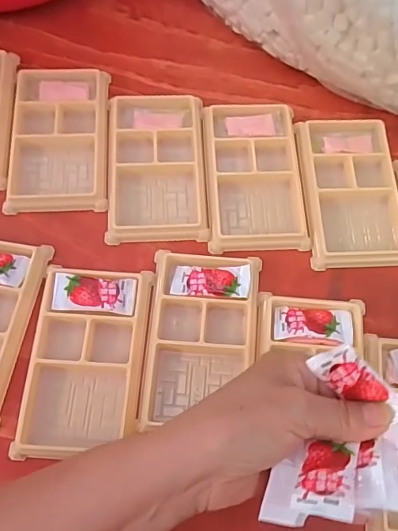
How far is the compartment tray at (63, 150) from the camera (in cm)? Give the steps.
Edge pixels: (55, 69), (55, 211)
Actual size ≈ 11.8 cm
Apparent size = 211 - 69 = 142 px
Focal length ≈ 450 px
Distance from the camera = focal length × actual size / apparent size = 450 × 11.8 / 142 = 37.4 cm
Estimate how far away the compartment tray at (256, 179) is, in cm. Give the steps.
Edge pixels: (256, 105), (256, 251)
Actual size ≈ 11.9 cm
Apparent size = 251 - 105 = 146 px
Distance from the camera = focal length × actual size / apparent size = 450 × 11.9 / 146 = 36.7 cm
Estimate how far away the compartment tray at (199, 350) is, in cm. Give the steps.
Edge pixels: (162, 249), (144, 430)
Actual size ≈ 13.1 cm
Apparent size = √((162 - 144)² + (430 - 249)²) = 182 px
Distance from the camera = focal length × actual size / apparent size = 450 × 13.1 / 182 = 32.4 cm
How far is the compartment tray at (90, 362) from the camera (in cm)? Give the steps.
Edge pixels: (93, 270), (69, 456)
Actual size ≈ 13.1 cm
Apparent size = √((93 - 69)² + (456 - 270)²) = 188 px
Distance from the camera = focal length × actual size / apparent size = 450 × 13.1 / 188 = 31.4 cm
